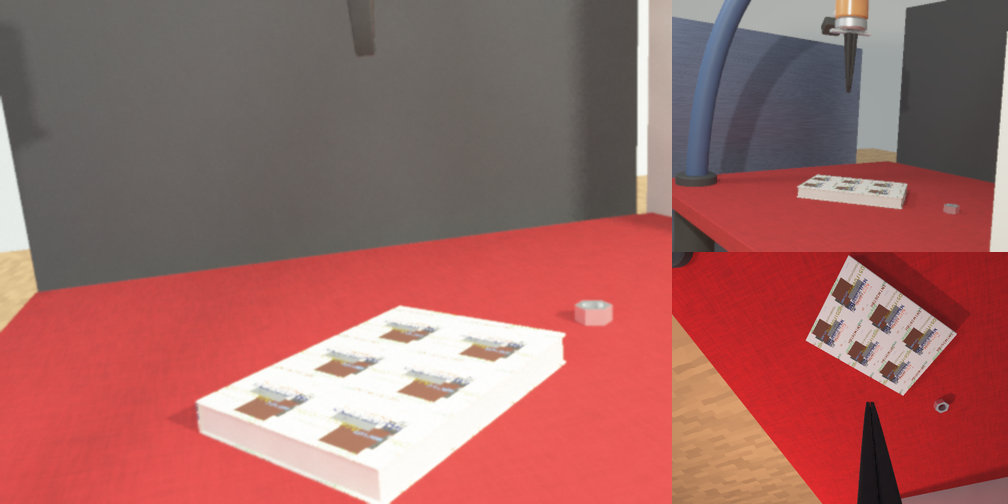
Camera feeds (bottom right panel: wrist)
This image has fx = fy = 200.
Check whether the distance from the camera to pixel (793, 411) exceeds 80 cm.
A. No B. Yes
A
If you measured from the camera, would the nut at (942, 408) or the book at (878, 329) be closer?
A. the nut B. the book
B
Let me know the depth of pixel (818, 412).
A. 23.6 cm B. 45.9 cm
B
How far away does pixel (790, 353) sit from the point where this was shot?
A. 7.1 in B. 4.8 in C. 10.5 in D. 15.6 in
D
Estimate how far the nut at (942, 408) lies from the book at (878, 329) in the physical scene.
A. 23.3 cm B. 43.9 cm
A
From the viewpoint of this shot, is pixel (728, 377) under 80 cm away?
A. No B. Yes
B
